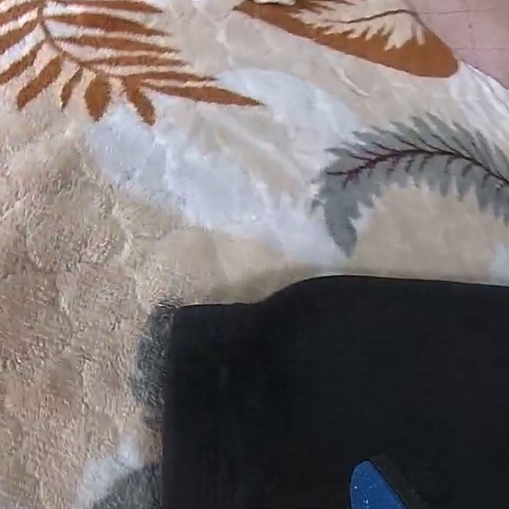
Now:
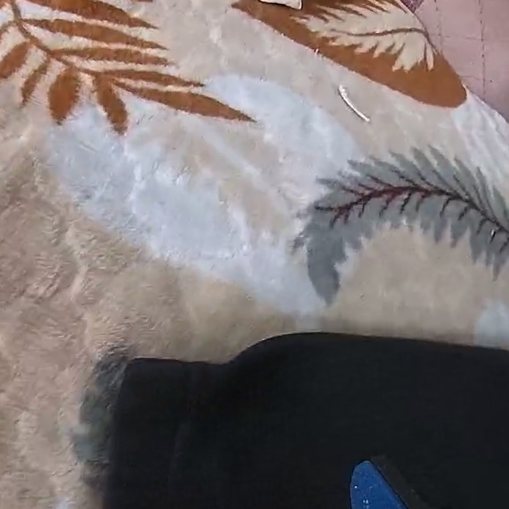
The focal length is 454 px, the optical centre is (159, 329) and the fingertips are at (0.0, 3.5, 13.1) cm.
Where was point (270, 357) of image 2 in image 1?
[298, 299]
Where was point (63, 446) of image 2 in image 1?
[124, 390]
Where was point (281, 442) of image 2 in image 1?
[316, 375]
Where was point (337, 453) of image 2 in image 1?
[368, 387]
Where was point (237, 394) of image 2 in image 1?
[271, 333]
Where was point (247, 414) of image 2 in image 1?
[283, 348]
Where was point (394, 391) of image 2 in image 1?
[417, 326]
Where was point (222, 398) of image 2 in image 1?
[257, 337]
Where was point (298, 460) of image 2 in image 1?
[334, 392]
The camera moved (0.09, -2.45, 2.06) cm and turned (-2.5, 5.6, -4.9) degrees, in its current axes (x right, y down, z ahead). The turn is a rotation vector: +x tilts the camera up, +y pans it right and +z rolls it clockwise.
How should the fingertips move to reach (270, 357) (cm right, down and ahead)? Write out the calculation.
Same point in image 1: (298, 299)
Lens distortion: small
With the camera's turn undone = (298, 299) rotated by (2.5, -5.6, 4.9) degrees = (254, 290)
Disparity in y = 290 - 357 = -67 px
Pixels from centre = 290 - 329 = -39 px
Depth = (focal length * move down - pixels from centre * move ahead) / disparity = (454 * (-2.45) - (-39) * 2.06) / (-67) = (-1112.3 - (-80.34)) / (-67) = -1031.96 / (-67) = 15.4 cm
Right of the camera = (x - centre x) * depth / focal length = (270 - 159) * 15.4 / 454 = 3.8 cm
Down from the camera = (y - centre y) * depth / focal length = (357 - 329) * 15.4 / 454 = 0.9 cm
From the fingertips = (right, down, depth) - fingertips = (3.8, 0.9, 15.4) - (0.0, 3.5, 13.1) = (3.8, -2.6, 2.3) cm
Is that point where the fingertips would close? no
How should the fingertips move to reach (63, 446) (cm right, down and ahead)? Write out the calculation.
Same point in image 1: (124, 390)
Lens distortion: small
With the camera's turn undone = (124, 390) rotated by (2.5, -5.6, 4.9) degrees = (75, 365)
Disparity in y = 365 - 446 = -81 px
Pixels from centre = 365 - 329 = 36 px
Depth = (focal length * move down - pixels from centre * move ahead) / disparity = (454 * (-2.45) - 36 * 2.06) / (-81) = (-1112.3 - 74.16) / (-81) = -1186.46 / (-81) = 14.6 cm
Right of the camera ~ -3.2 cm
Down from the camera ~ 3.9 cm
From the fingertips = (right, down, depth) - fingertips = (-3.2, 3.9, 14.6) - (0.0, 3.5, 13.1) = (-3.2, 0.4, 1.5) cm
Is that point where the fingertips would close? maybe
